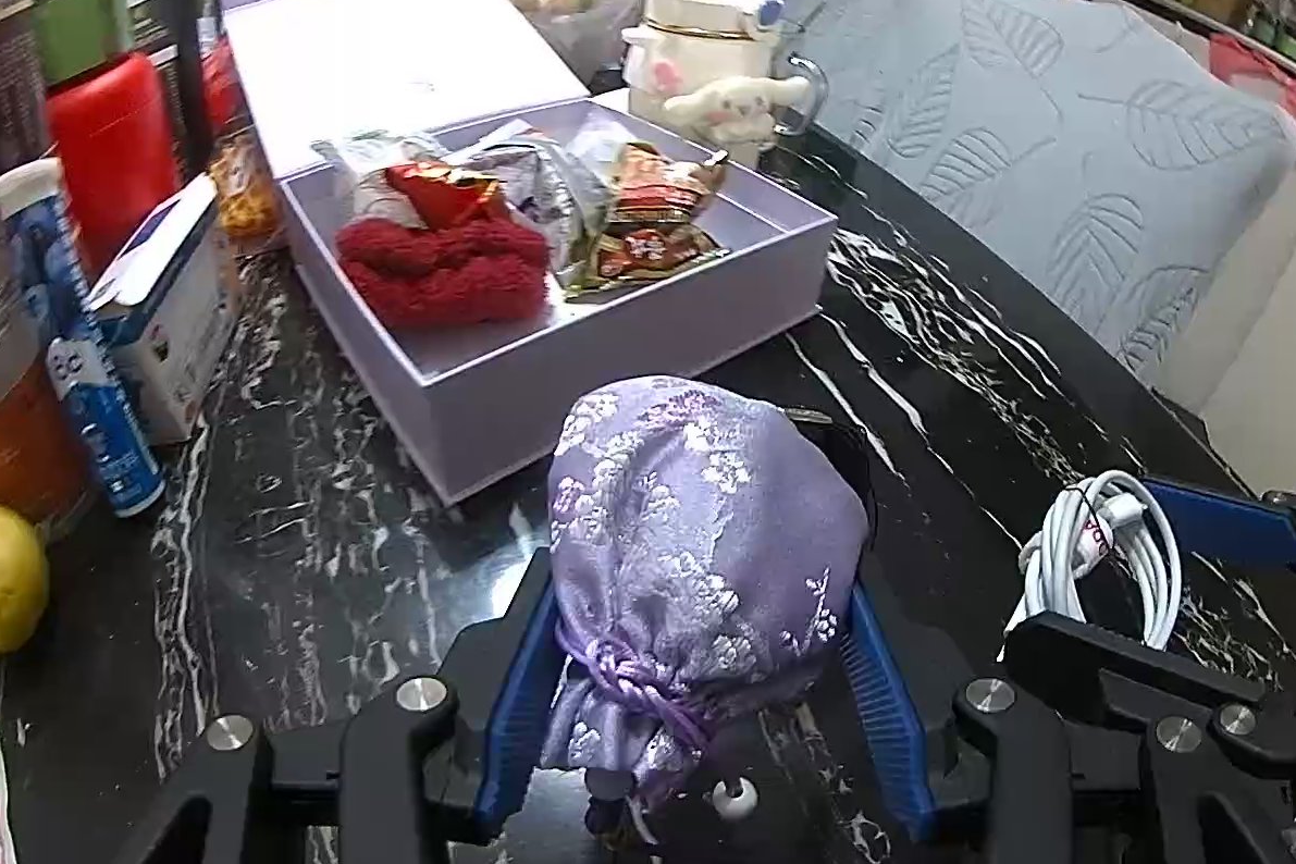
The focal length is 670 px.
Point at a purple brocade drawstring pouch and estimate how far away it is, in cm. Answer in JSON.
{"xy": [703, 532], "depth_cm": 10.1}
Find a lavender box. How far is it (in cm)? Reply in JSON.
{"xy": [359, 22], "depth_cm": 39.0}
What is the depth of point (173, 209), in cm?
24.3
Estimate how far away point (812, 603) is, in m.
0.101
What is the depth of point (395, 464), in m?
0.251
